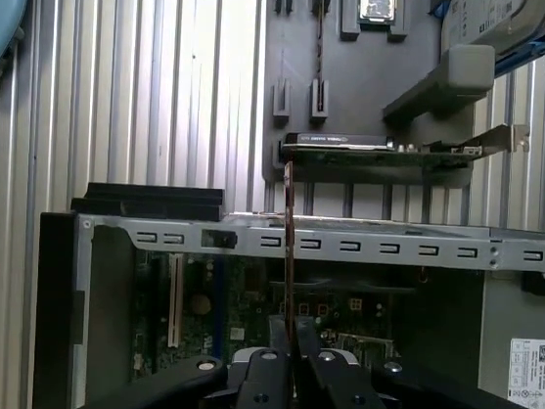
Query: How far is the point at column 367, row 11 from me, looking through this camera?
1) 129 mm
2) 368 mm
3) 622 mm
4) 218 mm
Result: 2
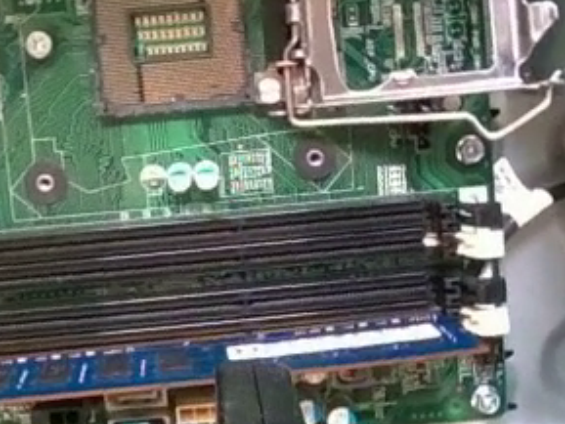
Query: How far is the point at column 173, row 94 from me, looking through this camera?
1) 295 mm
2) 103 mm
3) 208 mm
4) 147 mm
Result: 3
